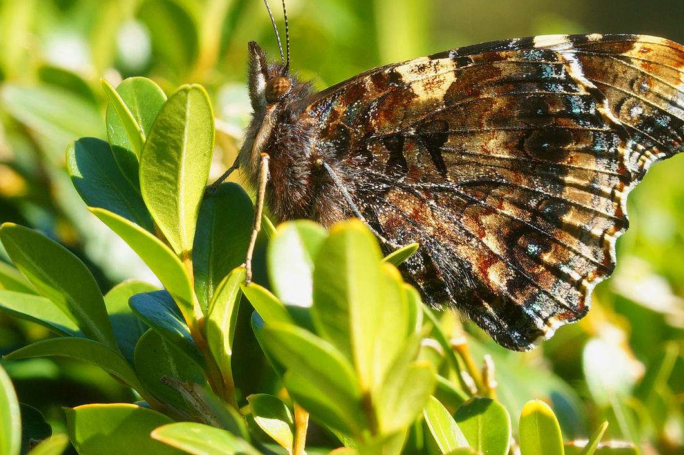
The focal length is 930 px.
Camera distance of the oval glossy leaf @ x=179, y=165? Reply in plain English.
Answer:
Roughly 7.0 cm from the viewpoint.
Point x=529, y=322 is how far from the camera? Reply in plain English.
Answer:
Its depth is about 9.8 cm.
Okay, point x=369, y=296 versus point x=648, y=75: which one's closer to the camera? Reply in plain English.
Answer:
I'd say point x=369, y=296.
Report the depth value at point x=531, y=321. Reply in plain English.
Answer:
The camera is 9.8 cm from point x=531, y=321.
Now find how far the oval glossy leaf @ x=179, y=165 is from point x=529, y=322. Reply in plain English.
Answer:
Roughly 4.7 cm.
